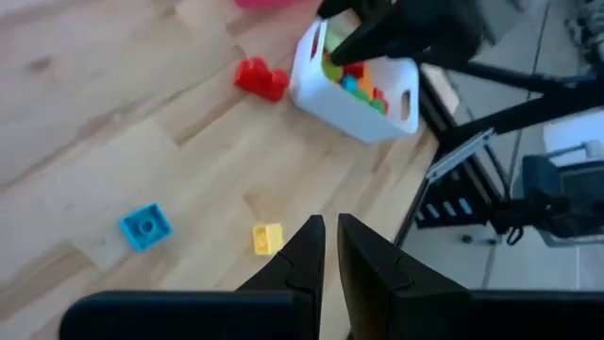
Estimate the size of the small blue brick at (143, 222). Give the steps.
Actual span: about 3.4 cm
Edge pixels: (136, 210), (155, 243)
Span in the image = sqrt((155 - 136)^2 + (243 - 210)^2) = 38 px
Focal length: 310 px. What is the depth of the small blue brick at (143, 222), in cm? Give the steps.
Distance = focal length * actual span / span in the image = 310 * 3.4 / 38 = 27.7 cm
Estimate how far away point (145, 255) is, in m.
0.285
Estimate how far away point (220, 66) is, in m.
0.377
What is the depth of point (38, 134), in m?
0.257
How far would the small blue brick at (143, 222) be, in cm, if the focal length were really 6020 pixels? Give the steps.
Distance = focal length * actual span / span in the image = 6020 * 3.4 / 38 = 538.6 cm
